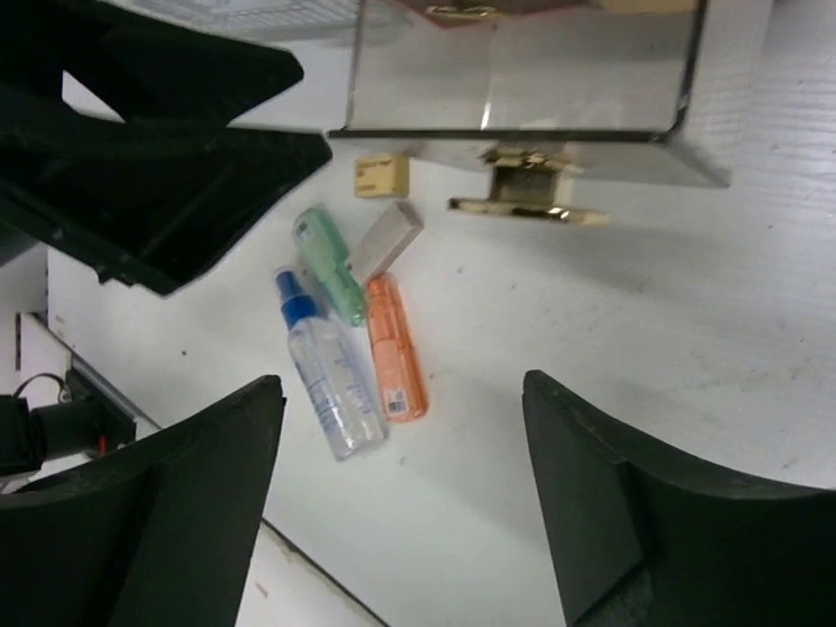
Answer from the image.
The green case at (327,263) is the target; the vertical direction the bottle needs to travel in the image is up.
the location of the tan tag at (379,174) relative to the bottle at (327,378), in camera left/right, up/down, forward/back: 3.4cm right, 11.8cm up and 2.3cm back
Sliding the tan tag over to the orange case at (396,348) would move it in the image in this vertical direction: down.
